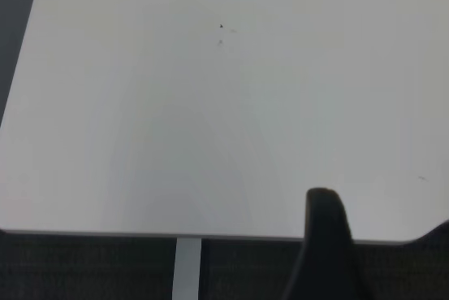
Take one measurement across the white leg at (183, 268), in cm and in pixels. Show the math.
Physical size ~ 6.2 cm
Opposite edges: (174, 268), (199, 269)
Apparent size = sqrt((199 - 174)**2 + (269 - 268)**2) = 25 px
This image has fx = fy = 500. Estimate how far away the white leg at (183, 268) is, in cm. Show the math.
Distance from the camera = focal length * physical size / apparent size = 500 * 6.2 / 25 = 124.0 cm
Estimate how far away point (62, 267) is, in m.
1.250
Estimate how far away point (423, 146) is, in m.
0.491
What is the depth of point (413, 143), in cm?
49.3
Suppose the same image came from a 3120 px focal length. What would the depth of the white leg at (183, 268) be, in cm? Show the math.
Distance from the camera = focal length * physical size / apparent size = 3120 * 6.2 / 25 = 773.8 cm
